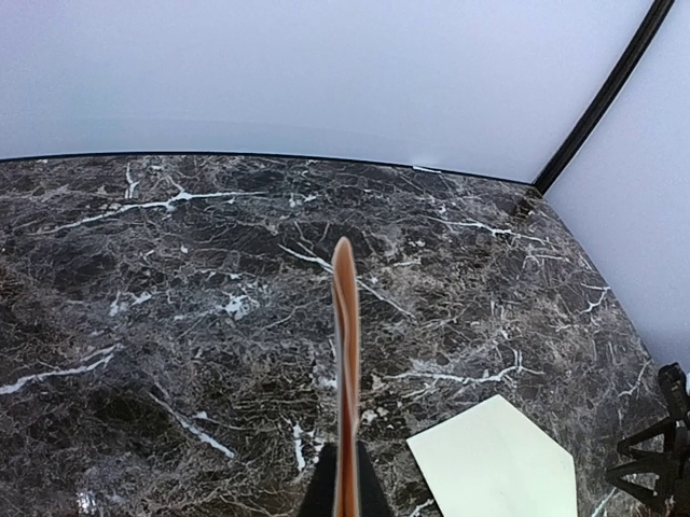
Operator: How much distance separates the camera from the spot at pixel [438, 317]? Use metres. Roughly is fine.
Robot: 0.41 m
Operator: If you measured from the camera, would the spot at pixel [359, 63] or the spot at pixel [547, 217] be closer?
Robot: The spot at pixel [359, 63]
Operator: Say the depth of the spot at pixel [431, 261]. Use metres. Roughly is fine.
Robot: 0.47 m
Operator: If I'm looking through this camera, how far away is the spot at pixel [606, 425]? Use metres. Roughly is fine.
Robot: 0.38 m
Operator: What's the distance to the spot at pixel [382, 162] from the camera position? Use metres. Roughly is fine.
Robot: 0.63 m
